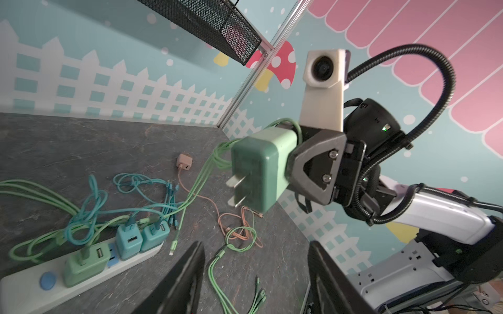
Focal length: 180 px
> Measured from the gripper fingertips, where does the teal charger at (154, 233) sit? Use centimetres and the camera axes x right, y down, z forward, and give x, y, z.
(-17.1, 8.1, 20.7)
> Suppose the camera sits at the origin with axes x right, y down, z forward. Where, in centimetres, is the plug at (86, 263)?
(-21.8, 13.5, 22.7)
